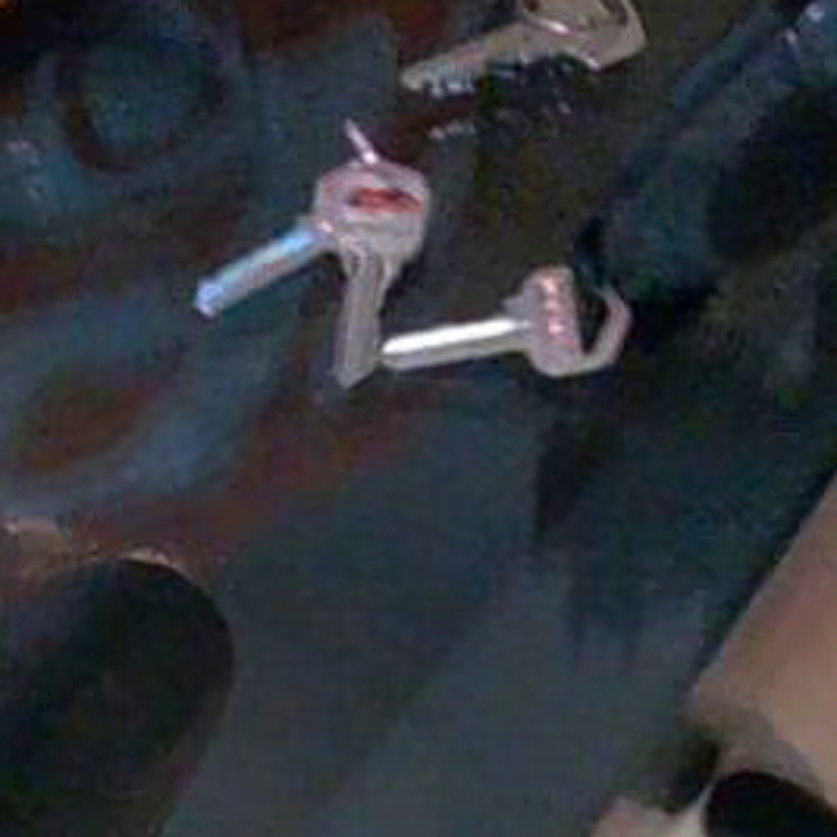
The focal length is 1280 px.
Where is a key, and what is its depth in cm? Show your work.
Pixel: (575, 14)
Opposite edges: (401, 80), (630, 3)
Apparent size = sqrt((630 - 401)**2 + (80 - 3)**2) = 242 px
Actual size ~ 5.1 cm
Distance = focal length * actual size / apparent size = 1280 * 5.1 / 242 = 27.0 cm
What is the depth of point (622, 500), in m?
0.23
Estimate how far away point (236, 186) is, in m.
0.25
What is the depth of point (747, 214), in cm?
21.0
